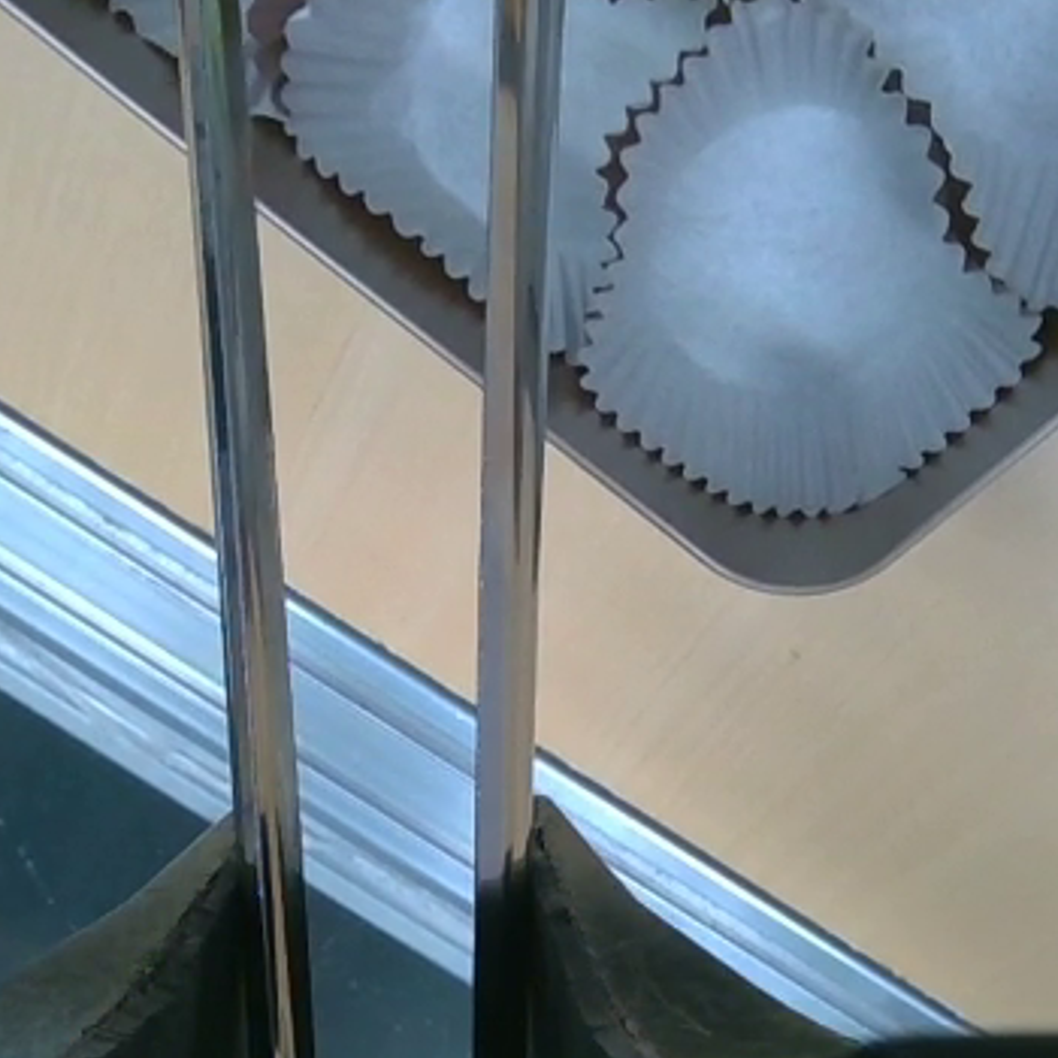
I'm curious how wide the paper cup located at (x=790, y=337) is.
Approx. 6.1 centimeters

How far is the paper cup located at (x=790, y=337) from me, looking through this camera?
Approx. 21.1 centimeters

